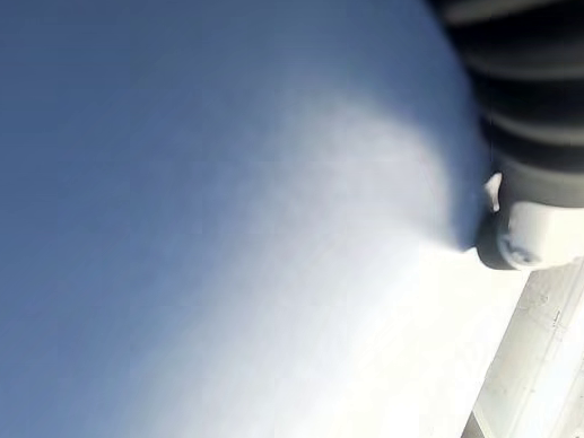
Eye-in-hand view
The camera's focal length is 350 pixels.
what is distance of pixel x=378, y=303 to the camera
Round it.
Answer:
7 cm
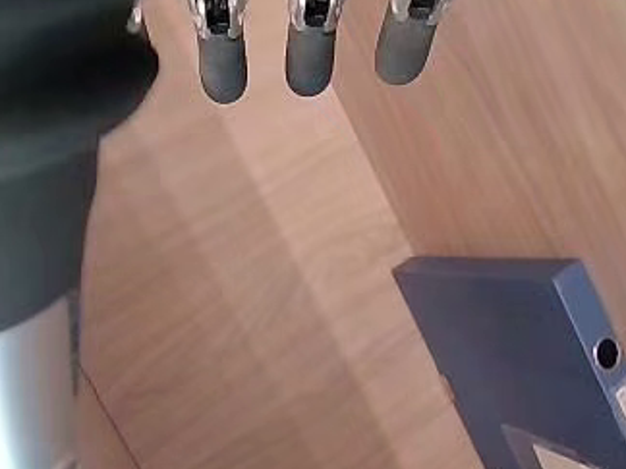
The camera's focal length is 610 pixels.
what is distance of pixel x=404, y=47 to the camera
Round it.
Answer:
18 cm
